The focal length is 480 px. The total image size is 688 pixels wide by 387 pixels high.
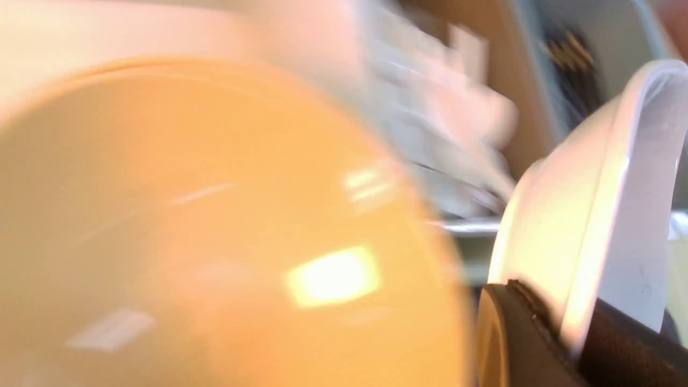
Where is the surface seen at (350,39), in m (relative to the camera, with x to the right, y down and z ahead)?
(0.004, -0.133, 0.404)

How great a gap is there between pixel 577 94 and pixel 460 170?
26.7 cm

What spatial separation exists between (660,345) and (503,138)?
45.6 centimetres

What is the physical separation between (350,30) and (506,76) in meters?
0.232

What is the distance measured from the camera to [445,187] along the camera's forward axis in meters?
0.478

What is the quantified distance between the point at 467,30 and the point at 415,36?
0.321 feet

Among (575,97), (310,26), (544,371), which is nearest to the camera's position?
(544,371)

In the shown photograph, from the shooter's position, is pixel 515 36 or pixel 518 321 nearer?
pixel 518 321

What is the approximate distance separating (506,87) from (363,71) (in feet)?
0.728

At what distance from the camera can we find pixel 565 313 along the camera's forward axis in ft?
0.318

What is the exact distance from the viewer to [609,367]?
3.34 inches

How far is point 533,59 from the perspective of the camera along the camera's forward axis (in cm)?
52.4

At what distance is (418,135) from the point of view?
18.64 inches

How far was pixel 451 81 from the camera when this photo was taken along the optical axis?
1.644 feet

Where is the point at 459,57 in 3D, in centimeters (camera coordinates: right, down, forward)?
(12.0, -15.0, 51.4)

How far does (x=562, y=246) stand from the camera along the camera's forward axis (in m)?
0.102

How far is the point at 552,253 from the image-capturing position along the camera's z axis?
105 millimetres

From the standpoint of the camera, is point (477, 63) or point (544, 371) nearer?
point (544, 371)

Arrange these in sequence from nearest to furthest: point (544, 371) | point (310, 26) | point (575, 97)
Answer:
point (544, 371), point (310, 26), point (575, 97)

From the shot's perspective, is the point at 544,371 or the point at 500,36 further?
the point at 500,36

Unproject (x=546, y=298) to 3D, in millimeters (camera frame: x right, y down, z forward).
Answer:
(43, 21, 103)

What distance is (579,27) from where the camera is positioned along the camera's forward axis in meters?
0.673

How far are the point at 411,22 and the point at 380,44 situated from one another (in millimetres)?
60
